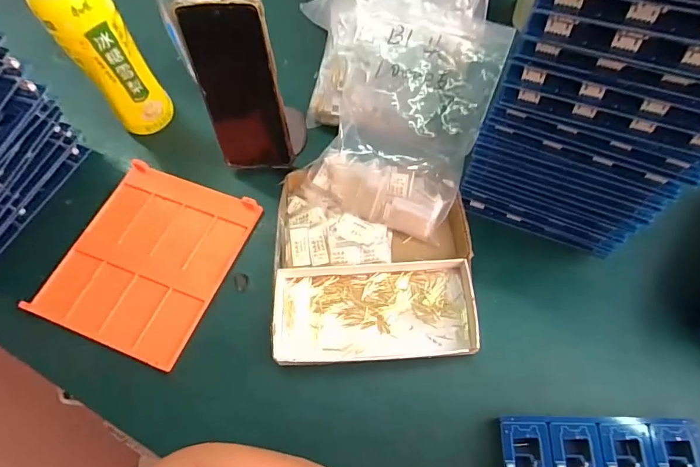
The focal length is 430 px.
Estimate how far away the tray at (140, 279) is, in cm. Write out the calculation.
Opposite edges: (191, 181), (97, 344)
True span: about 20.1 cm
Span in the image = sqrt((191 - 97)^2 + (344 - 181)^2) = 188 px
Distance from the camera = focal length * true span / span in the image = 430 * 20.1 / 188 = 46.0 cm
